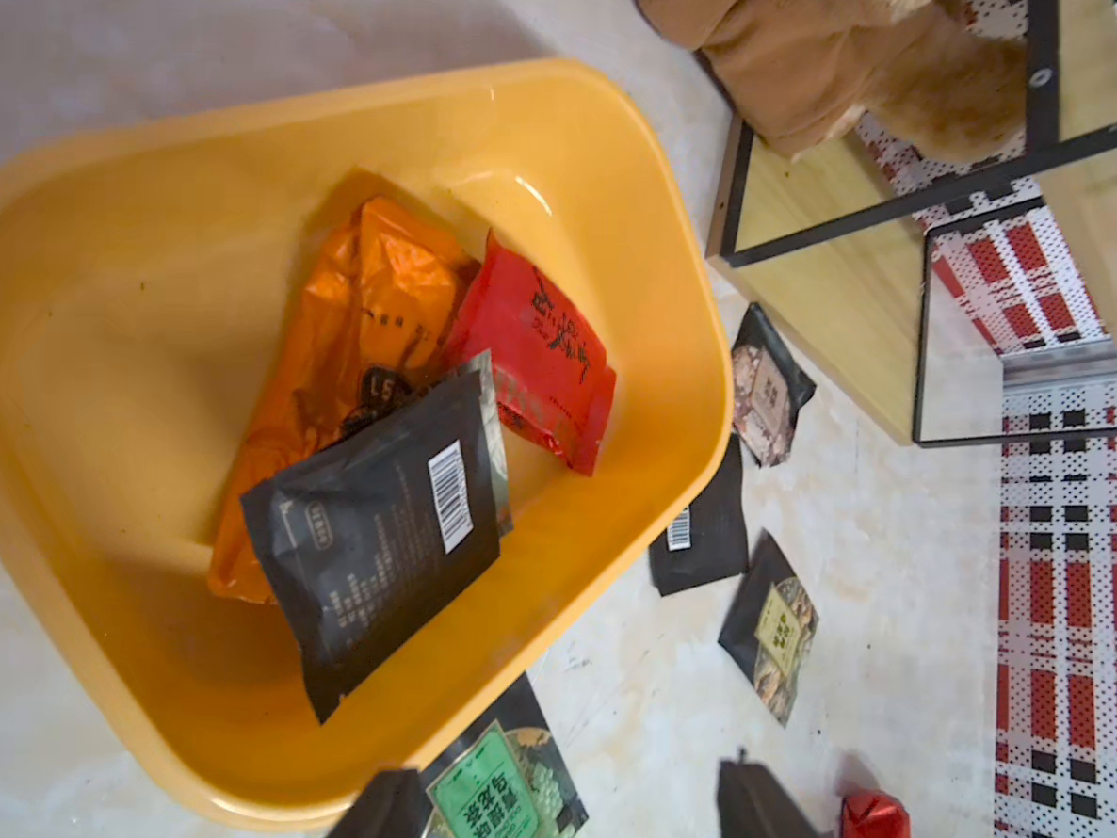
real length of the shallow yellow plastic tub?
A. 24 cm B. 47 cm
A. 24 cm

